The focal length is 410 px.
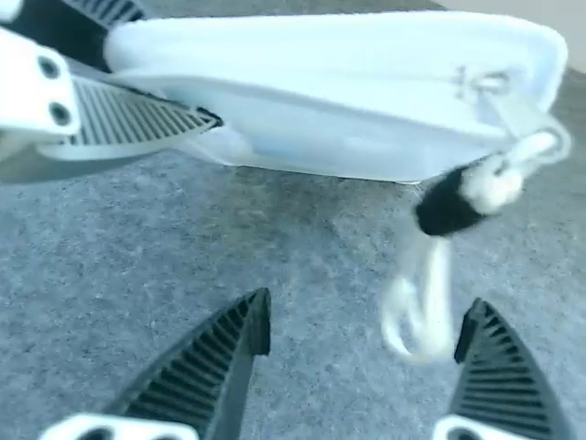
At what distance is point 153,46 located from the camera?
0.409 ft

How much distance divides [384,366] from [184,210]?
15.6 centimetres

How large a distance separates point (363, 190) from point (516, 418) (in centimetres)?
22.5

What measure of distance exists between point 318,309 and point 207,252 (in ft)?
0.252

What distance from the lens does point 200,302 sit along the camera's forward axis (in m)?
0.241

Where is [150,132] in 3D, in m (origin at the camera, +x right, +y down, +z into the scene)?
(-0.049, -0.028, 0.133)

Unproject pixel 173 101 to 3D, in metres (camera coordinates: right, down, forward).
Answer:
(-0.045, -0.041, 0.143)

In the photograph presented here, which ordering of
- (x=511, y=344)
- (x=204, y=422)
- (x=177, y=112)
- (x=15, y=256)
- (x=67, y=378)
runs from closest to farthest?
(x=204, y=422), (x=511, y=344), (x=177, y=112), (x=67, y=378), (x=15, y=256)

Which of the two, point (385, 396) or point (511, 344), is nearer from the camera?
point (511, 344)

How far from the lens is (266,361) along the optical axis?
0.752ft

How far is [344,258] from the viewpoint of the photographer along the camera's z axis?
10.52 inches

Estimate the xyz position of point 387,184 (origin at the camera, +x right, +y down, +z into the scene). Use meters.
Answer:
(0.062, -0.026, 0.302)

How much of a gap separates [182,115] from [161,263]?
12.9 centimetres

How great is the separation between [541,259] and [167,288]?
0.821 ft

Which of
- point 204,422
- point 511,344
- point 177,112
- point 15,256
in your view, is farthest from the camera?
point 15,256

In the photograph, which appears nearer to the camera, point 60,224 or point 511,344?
point 511,344

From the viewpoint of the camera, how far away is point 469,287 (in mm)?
270

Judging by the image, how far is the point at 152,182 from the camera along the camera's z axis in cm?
27.7

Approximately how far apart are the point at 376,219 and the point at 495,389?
7.92 inches

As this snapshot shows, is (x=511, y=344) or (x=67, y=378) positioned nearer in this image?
(x=511, y=344)

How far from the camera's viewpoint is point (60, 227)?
9.96 inches

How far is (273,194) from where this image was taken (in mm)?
284

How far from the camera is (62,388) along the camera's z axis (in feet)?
0.690
